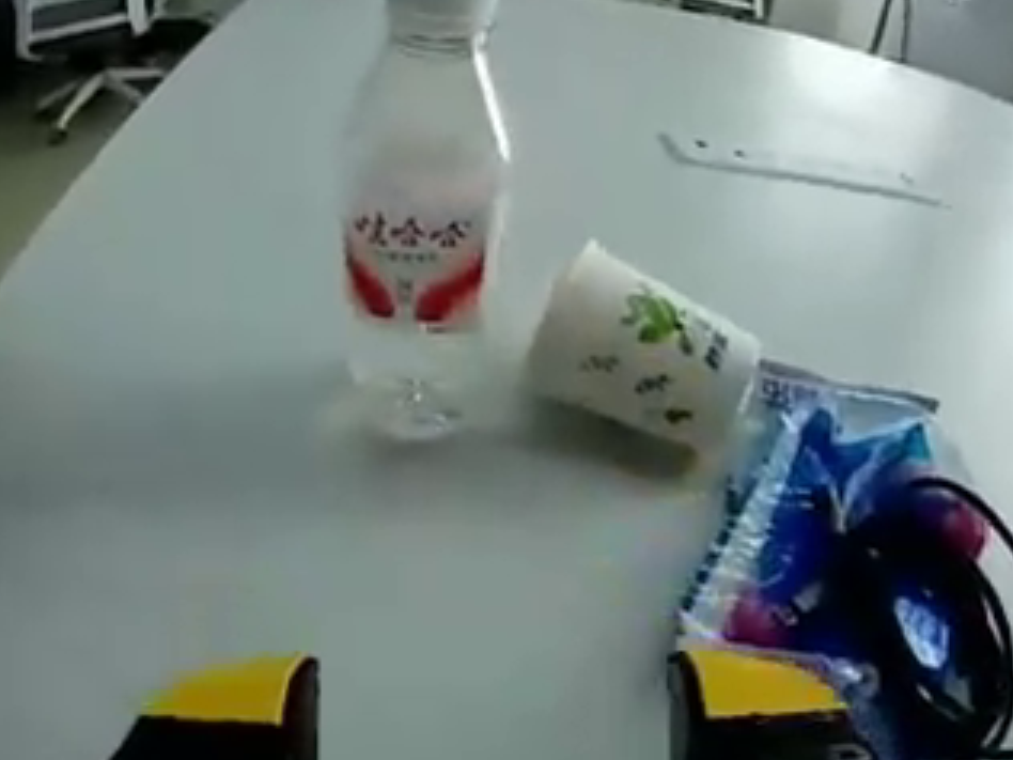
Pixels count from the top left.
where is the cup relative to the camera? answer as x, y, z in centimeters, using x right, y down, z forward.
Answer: (5.3, -0.6, 24.5)
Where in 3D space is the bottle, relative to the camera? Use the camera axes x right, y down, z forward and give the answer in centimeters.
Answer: (-2.2, -4.5, 19.5)
